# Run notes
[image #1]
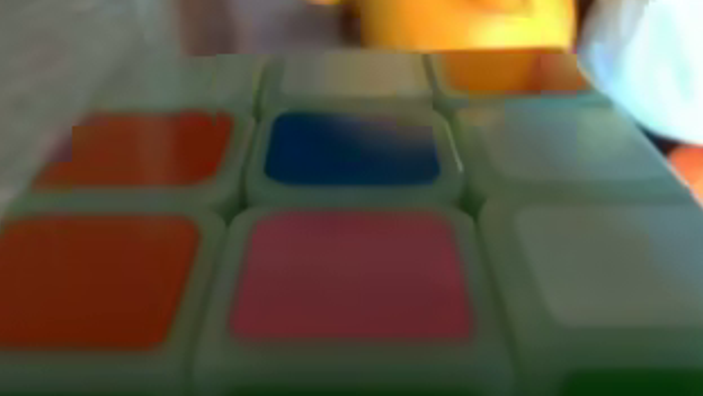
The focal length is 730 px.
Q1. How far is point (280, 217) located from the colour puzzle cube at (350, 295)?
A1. 1.2 cm.

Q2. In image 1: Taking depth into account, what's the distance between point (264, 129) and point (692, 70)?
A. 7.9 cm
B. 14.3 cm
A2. B

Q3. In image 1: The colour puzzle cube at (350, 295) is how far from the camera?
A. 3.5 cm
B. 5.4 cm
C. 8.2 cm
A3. B

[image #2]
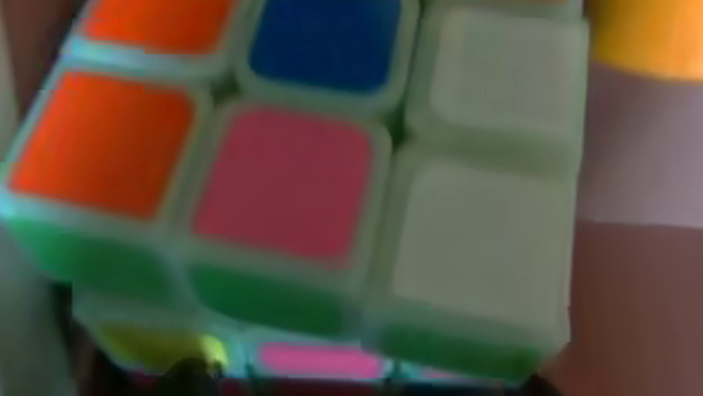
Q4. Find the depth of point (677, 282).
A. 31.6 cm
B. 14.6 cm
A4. B

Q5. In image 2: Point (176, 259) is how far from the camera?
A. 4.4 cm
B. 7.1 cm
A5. B

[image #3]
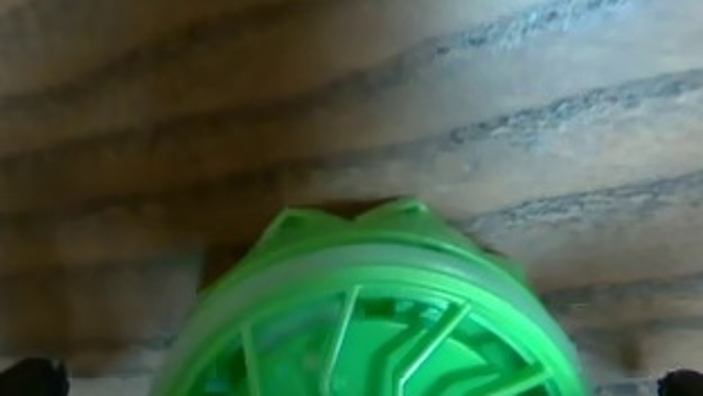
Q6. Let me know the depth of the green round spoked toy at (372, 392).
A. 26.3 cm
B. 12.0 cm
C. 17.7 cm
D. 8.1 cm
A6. D

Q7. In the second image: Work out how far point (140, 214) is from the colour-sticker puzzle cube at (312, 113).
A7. 2.0 cm.

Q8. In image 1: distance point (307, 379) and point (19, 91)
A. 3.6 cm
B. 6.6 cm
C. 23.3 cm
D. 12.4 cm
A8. C

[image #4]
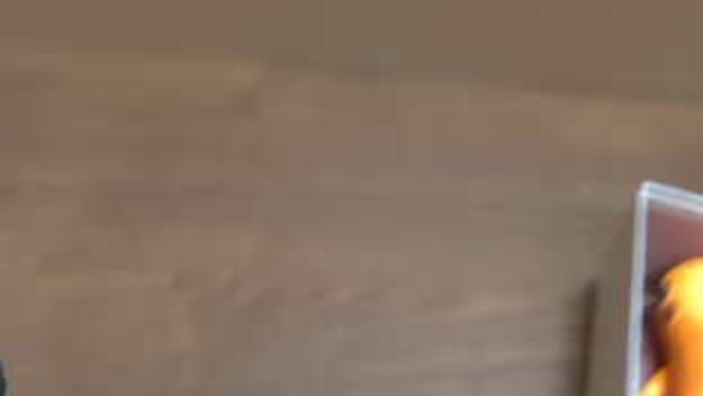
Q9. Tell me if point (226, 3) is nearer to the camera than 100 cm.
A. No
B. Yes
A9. B

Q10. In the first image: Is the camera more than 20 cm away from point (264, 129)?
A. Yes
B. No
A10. B

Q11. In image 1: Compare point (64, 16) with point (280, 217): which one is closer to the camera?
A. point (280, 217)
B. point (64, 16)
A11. A

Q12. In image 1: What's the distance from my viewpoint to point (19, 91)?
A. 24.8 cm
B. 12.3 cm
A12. A

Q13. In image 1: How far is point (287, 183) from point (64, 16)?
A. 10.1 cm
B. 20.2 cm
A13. B

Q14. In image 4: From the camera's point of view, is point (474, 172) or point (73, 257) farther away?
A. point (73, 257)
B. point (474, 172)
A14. B

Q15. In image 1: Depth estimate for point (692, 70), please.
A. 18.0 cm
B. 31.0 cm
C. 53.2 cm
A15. A

